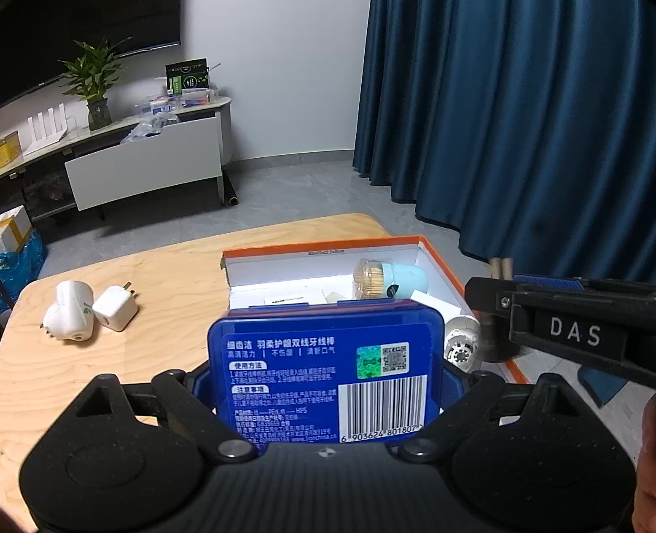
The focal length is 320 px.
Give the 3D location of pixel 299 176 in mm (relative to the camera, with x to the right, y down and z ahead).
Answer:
(-145, -465, 1582)

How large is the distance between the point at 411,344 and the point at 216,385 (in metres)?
0.070

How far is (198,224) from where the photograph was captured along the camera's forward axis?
1.173 meters

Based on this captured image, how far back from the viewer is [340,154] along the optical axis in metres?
1.769

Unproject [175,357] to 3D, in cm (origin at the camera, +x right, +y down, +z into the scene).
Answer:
(-14.2, 8.3, 25.8)

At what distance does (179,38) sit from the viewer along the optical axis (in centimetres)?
99.3

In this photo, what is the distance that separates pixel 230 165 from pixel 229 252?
1.419 metres

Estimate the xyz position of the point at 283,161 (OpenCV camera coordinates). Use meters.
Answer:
(-0.247, -0.580, 1.662)

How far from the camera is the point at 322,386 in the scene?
101 millimetres

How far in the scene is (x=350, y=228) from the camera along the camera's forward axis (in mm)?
438

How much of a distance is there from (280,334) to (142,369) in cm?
22.3

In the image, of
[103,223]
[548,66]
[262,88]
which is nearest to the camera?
[548,66]

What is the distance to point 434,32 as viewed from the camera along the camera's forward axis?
0.936m

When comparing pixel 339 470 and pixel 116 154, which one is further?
pixel 116 154

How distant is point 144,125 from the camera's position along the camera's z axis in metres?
0.911

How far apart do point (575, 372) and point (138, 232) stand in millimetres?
1645

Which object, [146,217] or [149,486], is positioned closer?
[149,486]

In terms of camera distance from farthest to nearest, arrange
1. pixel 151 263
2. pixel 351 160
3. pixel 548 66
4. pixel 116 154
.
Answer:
pixel 351 160 → pixel 116 154 → pixel 548 66 → pixel 151 263

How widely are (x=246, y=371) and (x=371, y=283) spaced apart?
21.6 centimetres

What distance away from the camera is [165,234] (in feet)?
3.657

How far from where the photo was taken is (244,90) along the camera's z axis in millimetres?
1345

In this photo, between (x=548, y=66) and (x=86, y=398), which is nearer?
(x=86, y=398)

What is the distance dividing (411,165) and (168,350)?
1270 mm
